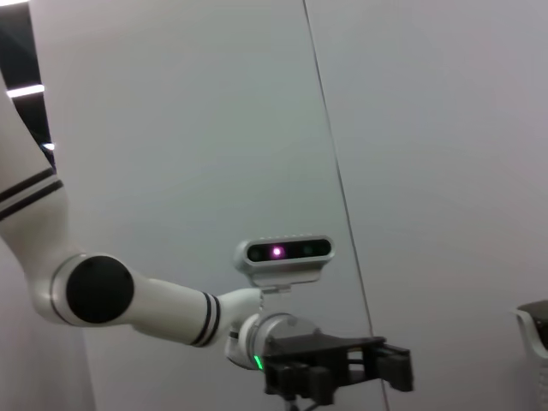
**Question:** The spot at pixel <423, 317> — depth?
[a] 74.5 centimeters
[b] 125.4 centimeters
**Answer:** a

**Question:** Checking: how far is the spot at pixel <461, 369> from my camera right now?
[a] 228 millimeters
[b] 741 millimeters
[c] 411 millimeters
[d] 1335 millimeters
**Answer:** b

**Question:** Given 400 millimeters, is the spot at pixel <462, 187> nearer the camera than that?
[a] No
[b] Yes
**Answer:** a

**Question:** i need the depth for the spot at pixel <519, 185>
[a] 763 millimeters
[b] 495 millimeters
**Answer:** a

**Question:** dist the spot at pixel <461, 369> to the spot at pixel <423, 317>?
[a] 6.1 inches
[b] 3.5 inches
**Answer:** b

